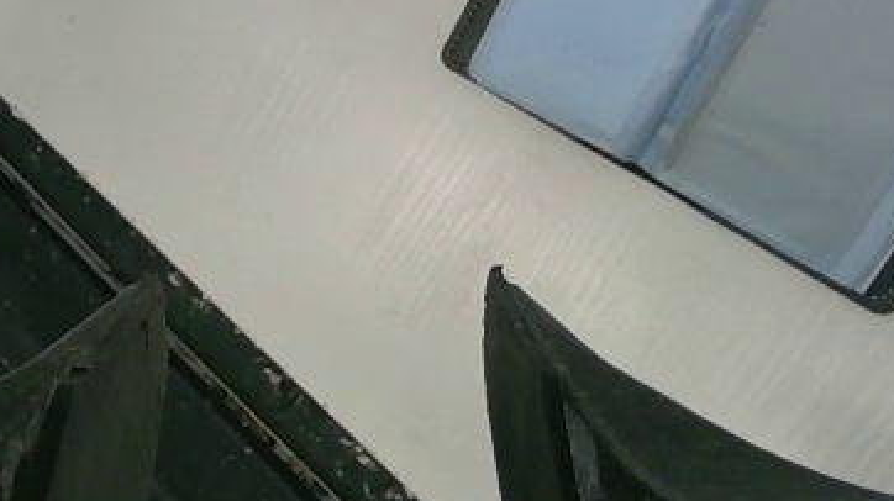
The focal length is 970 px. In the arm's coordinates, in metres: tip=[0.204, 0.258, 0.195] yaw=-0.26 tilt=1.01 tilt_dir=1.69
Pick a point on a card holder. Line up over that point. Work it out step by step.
Card holder: pixel (818, 55)
Going straight down, the gripper lands at: (637, 256)
Error right in the picture ≈ 0.054 m
Error up in the picture ≈ 0.058 m
Picture right, in the arm's axes = (cos(yaw), sin(yaw)) = (cos(-0.26), sin(-0.26)) = (0.966, -0.257)
Picture up, in the arm's axes = (-sin(yaw), cos(yaw)) = (0.257, 0.966)
Move = error right · picture right + error up · picture up = 0.054 · (0.966, -0.257) + 0.058 · (0.257, 0.966) = (0.067, 0.042) m
Goal = tip + move = (0.204, 0.258) + (0.067, 0.042) = (0.271, 0.300) m
Length of the move = √(0.067² + 0.042²) = 0.079 m
Lined up before the move (within 0.02 m)? 0.079 ≥ 0.02, so no
